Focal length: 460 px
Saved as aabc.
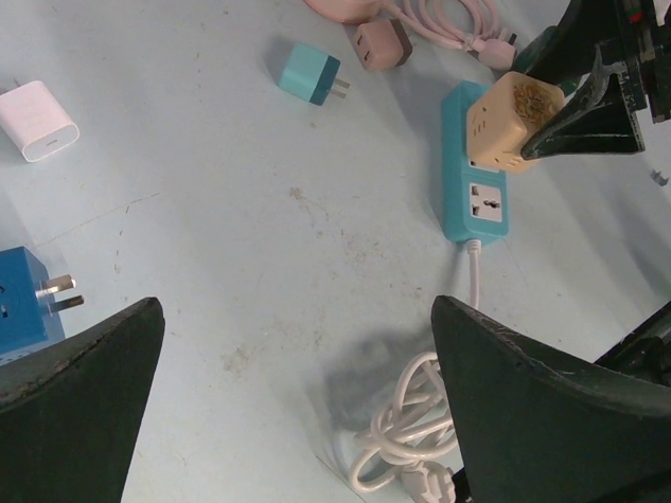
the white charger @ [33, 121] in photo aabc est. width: 4 centimetres
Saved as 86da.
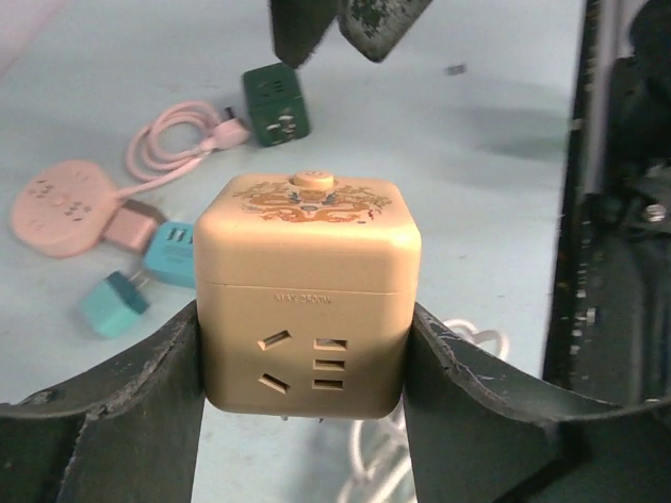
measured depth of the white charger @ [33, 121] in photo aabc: 32 centimetres
